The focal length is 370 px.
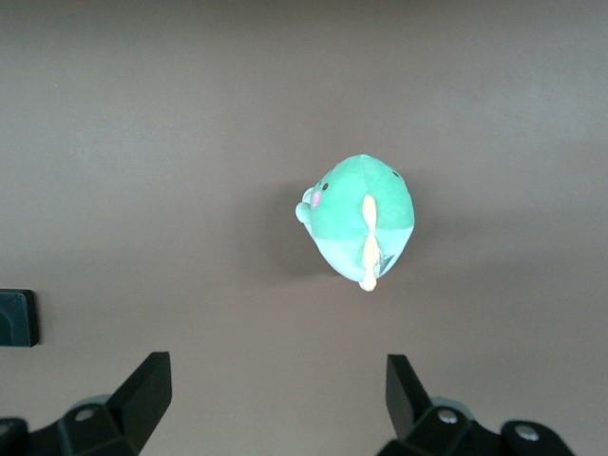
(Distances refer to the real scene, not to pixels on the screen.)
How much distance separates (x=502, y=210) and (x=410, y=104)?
196 millimetres

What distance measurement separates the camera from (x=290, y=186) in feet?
1.67

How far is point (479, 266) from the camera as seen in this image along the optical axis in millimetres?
523

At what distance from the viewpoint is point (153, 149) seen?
50.1cm

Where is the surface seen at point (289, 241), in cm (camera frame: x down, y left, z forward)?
(1.7, 2.4, 52.0)

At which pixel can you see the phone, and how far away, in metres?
(18, 317), 0.528 metres

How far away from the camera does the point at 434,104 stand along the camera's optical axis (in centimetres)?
48.9

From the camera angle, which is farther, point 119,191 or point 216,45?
point 119,191

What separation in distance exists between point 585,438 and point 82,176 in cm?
84.2

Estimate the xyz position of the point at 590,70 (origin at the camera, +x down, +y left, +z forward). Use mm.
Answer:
(-210, -375, 482)

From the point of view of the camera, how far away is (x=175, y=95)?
0.49 metres

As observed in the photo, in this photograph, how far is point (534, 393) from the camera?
55.2 centimetres

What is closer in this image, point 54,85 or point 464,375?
point 54,85

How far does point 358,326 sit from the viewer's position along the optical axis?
0.54 metres

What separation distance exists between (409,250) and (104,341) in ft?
1.55

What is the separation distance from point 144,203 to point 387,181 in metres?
0.35

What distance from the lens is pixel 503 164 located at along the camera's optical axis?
50.1 cm

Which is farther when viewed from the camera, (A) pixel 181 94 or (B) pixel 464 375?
(B) pixel 464 375
